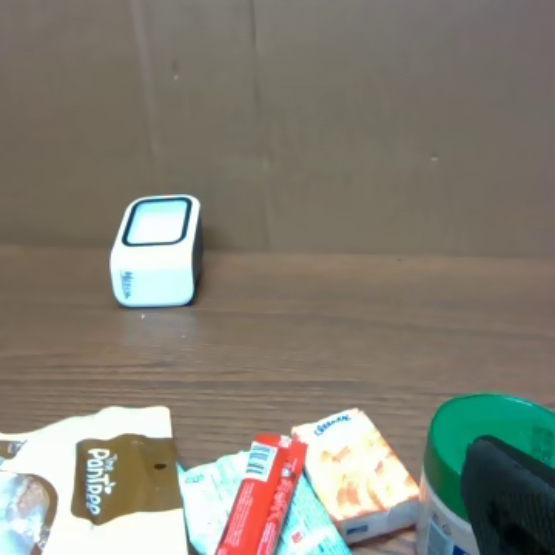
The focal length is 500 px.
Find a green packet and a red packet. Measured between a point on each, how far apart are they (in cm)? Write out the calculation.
Green packet: at (207, 483), depth ≈ 29.5 cm
Red packet: at (276, 461), depth ≈ 29.0 cm
Difference across the image ≈ 4.3 cm
Depth difference = 29.5 - 29.0 = 0.5 cm
Distance = √(difference across the image² + depth difference²) = √(4.3² + 0.5²) = 4.3 cm
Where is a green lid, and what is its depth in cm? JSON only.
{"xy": [504, 417], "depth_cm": 23.2}
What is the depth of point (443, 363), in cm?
40.6
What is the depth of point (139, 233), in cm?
55.4
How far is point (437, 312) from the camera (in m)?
0.48
